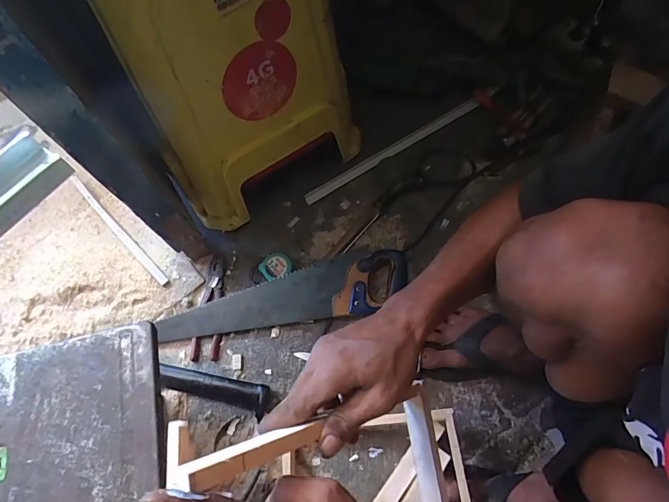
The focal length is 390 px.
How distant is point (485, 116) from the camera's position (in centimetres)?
85.8

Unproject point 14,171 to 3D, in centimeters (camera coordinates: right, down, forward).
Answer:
(-43.5, -10.8, 52.7)

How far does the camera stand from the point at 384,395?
0.990ft

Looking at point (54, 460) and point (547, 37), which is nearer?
point (54, 460)

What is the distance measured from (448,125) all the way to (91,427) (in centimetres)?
82.1

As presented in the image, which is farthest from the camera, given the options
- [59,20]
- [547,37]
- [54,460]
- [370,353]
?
[547,37]

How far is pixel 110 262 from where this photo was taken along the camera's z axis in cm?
72.1

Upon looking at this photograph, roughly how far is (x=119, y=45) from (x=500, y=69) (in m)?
0.772

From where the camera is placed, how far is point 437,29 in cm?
98.4

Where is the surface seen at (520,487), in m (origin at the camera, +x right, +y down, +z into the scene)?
(0.253, 0.321, 0.526)

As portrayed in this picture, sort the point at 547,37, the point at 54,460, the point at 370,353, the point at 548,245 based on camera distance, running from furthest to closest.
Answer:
the point at 547,37
the point at 54,460
the point at 370,353
the point at 548,245

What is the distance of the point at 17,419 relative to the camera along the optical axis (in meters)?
0.409

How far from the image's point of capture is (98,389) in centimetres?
41.9

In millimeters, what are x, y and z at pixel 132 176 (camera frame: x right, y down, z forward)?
(-259, -95, 497)

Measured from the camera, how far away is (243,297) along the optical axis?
678 millimetres

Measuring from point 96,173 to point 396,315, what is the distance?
396 millimetres

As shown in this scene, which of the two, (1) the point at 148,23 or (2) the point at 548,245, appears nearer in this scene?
(2) the point at 548,245

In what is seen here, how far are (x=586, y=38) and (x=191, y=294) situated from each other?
3.389 feet

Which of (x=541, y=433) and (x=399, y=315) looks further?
(x=541, y=433)

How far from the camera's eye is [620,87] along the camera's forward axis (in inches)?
27.16

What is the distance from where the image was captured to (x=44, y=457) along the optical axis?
39.4cm

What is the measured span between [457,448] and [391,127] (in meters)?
0.607

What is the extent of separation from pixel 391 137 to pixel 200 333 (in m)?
0.551
